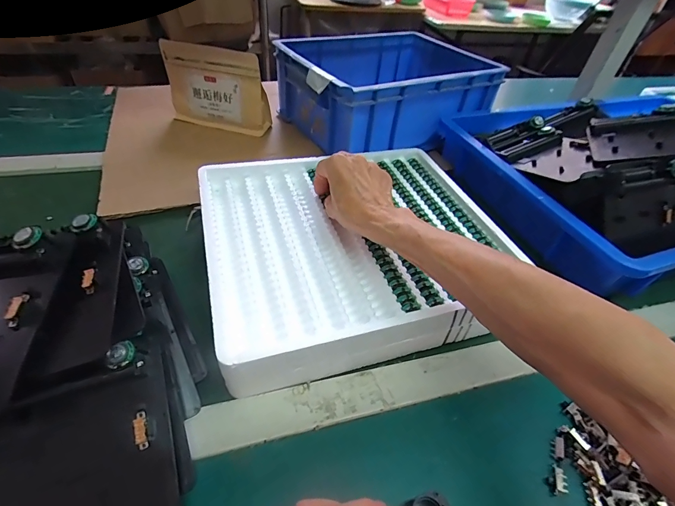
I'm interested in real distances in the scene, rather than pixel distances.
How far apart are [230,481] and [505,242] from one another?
34.3 cm

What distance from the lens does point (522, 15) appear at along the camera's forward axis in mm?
1896

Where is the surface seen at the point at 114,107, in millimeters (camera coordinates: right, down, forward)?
(-425, -279, 676)

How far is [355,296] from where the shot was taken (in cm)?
33.6

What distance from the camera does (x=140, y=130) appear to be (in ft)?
1.974

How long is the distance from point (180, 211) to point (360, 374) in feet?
1.064

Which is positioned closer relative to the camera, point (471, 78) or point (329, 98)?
point (329, 98)

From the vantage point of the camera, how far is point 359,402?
305 millimetres

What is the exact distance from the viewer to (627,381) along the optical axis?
0.621ft

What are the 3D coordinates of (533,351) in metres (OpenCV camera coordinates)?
(0.129, 0.065, 0.233)

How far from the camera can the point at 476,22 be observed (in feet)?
6.037

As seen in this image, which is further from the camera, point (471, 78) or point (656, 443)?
point (471, 78)

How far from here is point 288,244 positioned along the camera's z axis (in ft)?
1.224

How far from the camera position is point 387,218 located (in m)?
0.318

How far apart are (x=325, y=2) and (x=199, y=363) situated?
1.934 meters

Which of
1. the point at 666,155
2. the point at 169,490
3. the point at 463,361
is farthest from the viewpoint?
the point at 666,155

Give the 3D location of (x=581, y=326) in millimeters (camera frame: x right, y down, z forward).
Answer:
(143, 43, 208)

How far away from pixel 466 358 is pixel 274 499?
8.09 inches

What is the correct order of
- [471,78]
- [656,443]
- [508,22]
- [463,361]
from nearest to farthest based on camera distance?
[656,443] → [463,361] → [471,78] → [508,22]

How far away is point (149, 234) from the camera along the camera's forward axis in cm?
43.7

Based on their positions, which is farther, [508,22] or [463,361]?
[508,22]

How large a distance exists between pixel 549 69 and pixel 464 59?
1.428m

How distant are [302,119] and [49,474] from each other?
57.2cm
